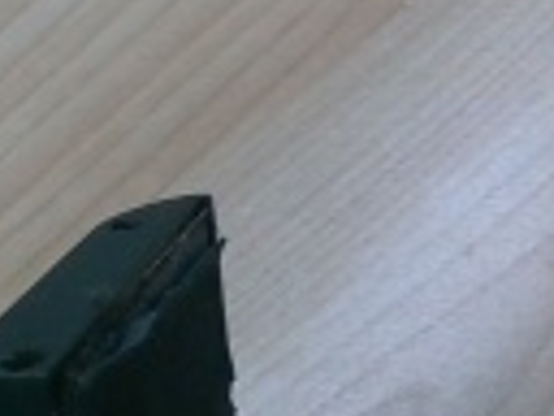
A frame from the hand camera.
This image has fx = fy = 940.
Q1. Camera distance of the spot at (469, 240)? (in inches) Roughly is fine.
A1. 6 in, roughly.

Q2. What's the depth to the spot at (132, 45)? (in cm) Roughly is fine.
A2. About 18 cm.

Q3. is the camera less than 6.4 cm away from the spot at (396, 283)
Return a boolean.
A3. false

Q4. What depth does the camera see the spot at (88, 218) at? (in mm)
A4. The spot at (88, 218) sits about 165 mm away.

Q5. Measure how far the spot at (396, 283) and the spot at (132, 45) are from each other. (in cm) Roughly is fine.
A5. I get 7 cm.

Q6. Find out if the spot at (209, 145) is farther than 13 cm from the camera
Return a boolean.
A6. true

